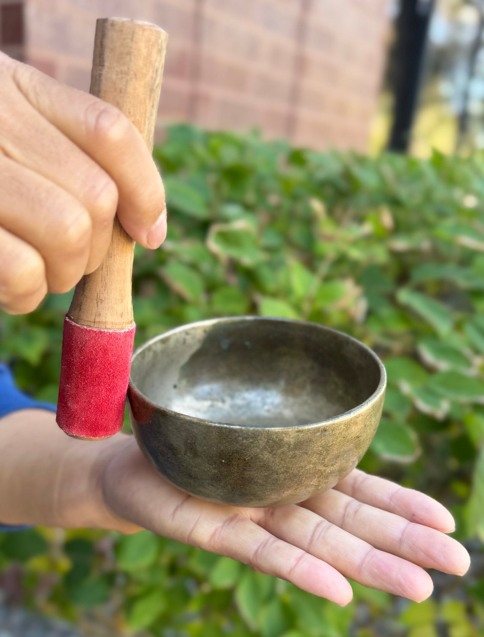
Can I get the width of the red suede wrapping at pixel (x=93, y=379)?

Approximately 3.0cm.

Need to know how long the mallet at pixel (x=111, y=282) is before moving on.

It's 18.0cm long.

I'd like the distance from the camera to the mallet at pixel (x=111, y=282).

Roughly 37.8cm from the viewpoint.

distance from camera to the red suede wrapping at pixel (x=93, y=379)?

Roughly 38.3cm from the viewpoint.

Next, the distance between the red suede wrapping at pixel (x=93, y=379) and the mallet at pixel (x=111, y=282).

Around 4.3cm, point to point.

